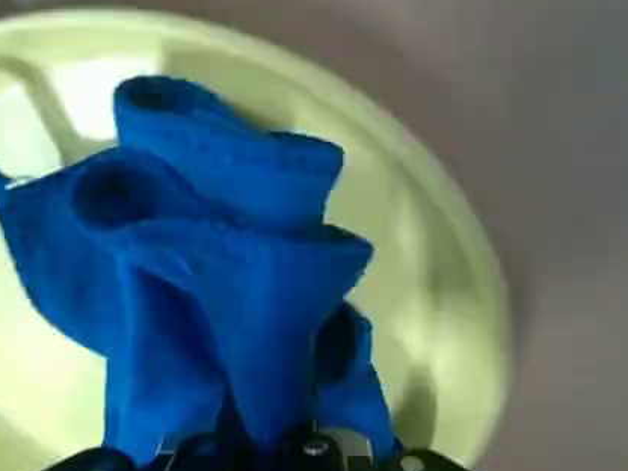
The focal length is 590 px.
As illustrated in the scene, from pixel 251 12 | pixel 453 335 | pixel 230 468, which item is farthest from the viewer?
pixel 453 335

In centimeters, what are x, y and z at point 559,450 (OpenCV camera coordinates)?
(8.1, 7.1, 19.9)

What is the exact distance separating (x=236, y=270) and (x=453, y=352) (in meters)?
0.082

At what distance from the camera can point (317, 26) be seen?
0.437 feet

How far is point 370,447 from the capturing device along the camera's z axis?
0.411 ft

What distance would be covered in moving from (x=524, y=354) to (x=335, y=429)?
3.10 inches

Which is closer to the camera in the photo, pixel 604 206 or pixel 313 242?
pixel 313 242

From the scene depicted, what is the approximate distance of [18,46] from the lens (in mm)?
133

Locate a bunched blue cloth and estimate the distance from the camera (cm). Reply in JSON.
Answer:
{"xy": [216, 266], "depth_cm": 11.8}

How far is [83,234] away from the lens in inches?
5.36

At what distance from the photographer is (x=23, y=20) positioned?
12.5 cm

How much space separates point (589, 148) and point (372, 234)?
0.193ft

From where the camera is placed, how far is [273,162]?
0.113 metres

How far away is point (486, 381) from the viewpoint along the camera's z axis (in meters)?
0.170

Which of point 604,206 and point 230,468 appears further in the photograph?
point 604,206

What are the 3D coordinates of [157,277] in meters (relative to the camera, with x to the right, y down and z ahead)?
(-0.035, 0.009, 0.130)

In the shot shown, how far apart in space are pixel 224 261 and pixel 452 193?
0.062 metres

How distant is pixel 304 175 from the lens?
113mm
